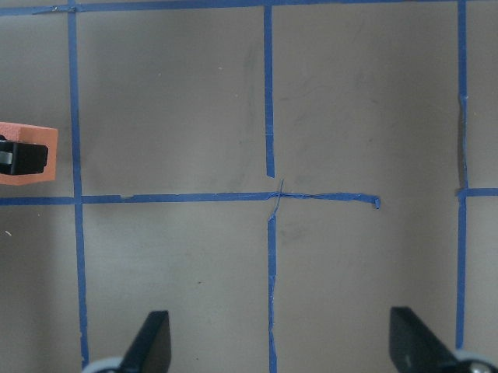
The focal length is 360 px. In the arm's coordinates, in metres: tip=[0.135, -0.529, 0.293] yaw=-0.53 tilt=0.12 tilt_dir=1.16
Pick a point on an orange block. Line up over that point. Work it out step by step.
Orange block: at (18, 132)
Spot straight below the gripper: (266, 236)
Error right in the picture ≈ -0.247 m
Error up in the picture ≈ 0.122 m
Picture right, in the arm's axes = (cos(yaw), sin(yaw)) = (cos(-0.53), sin(-0.53)) = (0.863, -0.506)
Picture up, in the arm's axes = (-sin(yaw), cos(yaw)) = (0.506, 0.863)
Move = error right × picture right + error up × picture up = -0.247 × (0.863, -0.506) + 0.122 × (0.506, 0.863) = (-0.151, 0.230) m
Target = tip + move = (0.135, -0.529) + (-0.151, 0.230) = (-0.016, -0.299) m
Length of the move = √((-0.151)² + 0.230²) = 0.275 m
Lined up already (within 0.02 m)? 0.275 ≥ 0.02, so no
